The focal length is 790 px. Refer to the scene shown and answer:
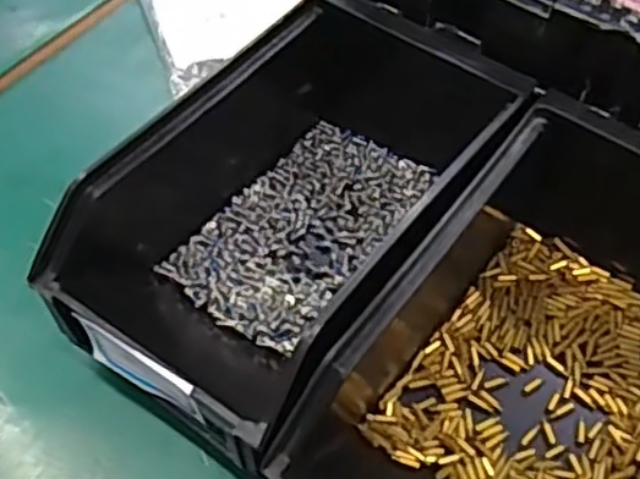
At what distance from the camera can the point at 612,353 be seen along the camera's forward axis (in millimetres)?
307

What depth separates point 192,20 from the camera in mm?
422

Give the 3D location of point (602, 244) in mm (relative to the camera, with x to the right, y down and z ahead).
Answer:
(123, 3, 333)

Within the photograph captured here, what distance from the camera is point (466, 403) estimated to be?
0.297 metres

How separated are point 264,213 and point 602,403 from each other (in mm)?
161

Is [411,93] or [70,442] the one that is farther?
[411,93]

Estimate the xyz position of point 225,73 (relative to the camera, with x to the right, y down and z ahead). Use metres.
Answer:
(-0.035, -0.063, 0.305)

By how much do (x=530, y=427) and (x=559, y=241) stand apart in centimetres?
8.5

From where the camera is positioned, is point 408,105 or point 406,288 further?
point 408,105

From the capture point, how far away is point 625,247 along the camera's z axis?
0.330m

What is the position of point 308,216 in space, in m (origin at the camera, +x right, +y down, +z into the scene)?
(-0.005, -0.010, 0.349)

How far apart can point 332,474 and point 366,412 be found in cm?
2.8

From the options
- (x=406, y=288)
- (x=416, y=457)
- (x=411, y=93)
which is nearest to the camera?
(x=406, y=288)

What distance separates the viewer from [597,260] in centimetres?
33.2

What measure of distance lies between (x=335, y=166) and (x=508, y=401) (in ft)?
0.438

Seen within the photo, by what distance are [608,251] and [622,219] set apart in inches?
0.59

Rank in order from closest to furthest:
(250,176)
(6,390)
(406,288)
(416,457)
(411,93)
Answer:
(406,288)
(416,457)
(6,390)
(250,176)
(411,93)

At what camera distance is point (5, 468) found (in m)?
0.295

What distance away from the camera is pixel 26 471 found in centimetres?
29.5

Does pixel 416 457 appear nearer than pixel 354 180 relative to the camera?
Yes

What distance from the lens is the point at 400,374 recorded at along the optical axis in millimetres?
301

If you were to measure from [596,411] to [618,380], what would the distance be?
0.055 ft

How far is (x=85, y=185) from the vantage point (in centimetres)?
27.3
